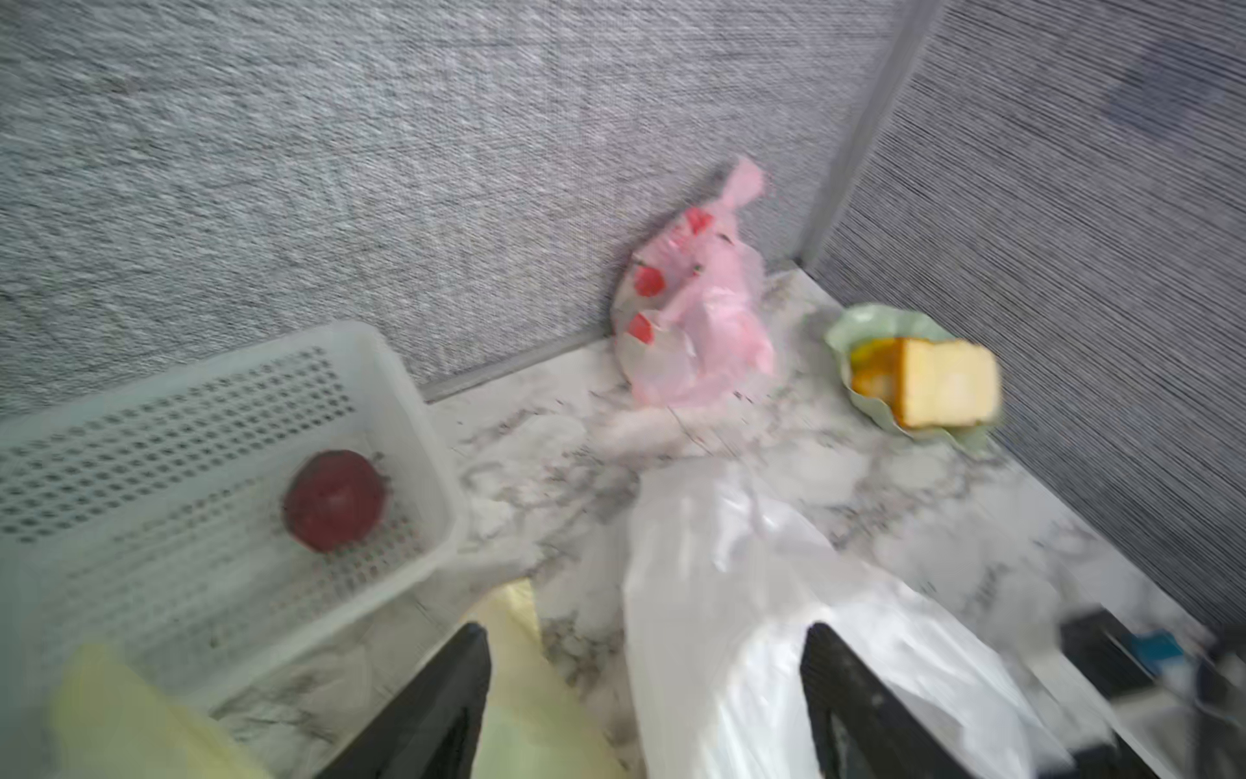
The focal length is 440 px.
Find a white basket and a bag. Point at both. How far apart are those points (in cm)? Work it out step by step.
White basket: pixel (153, 558), depth: about 36.5 cm
Bag: pixel (690, 331), depth: about 48.7 cm
Difference in the image plane: about 50.6 cm
Depth difference = 48.7 - 36.5 = 12.2 cm
Distance = sqrt(difference in the image plane^2 + depth difference^2) = sqrt(50.6^2 + 12.2^2) = 52.0 cm
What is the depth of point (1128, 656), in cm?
22.7
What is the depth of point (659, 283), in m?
0.519
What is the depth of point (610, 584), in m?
0.413
